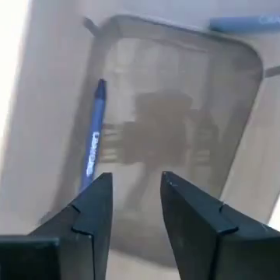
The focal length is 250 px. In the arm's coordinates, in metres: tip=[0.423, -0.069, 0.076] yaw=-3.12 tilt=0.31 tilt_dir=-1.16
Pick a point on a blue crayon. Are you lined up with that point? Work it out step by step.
Blue crayon: at (93, 140)
Going straight down, the gripper lands at: (139, 161)
Gap right in the picture: about -0.034 m
Gap up in the picture: about 0.016 m
Picture right, in the arm's axes = (cos(yaw), sin(yaw)) = (cos(-3.12), sin(-3.12)) = (-1.000, -0.022)
Picture up, in the arm's axes = (-sin(yaw), cos(yaw)) = (0.022, -1.000)
Move = gap right * picture right + gap up * picture up = -0.034 * (-1.000, -0.022) + 0.016 * (0.022, -1.000) = (0.034, -0.015) m
Goal = tip + move = (0.423, -0.069) + (0.034, -0.015) = (0.457, -0.084) m
Length of the move = sqrt(0.034^2 + (-0.015)^2) = 0.037 m
Lined up (within 0.02 m)? 0.037 >= 0.02, so no
